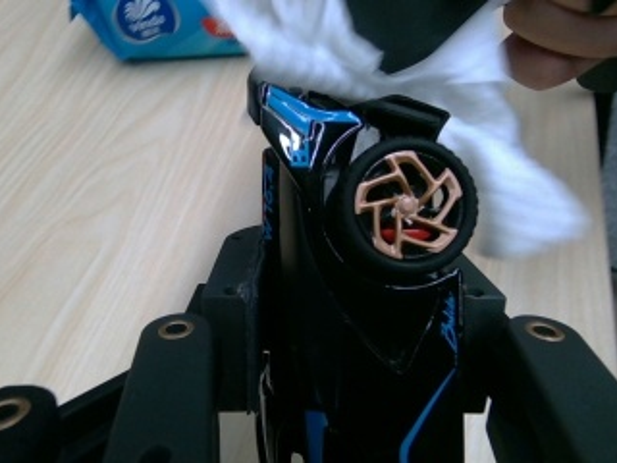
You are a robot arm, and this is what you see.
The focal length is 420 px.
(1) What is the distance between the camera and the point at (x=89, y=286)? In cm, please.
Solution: Around 18.5 cm.
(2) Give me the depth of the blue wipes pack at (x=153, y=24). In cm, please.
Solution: The depth is 23.3 cm.
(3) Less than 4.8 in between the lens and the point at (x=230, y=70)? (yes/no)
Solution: no
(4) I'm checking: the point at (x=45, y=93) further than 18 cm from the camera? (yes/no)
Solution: yes
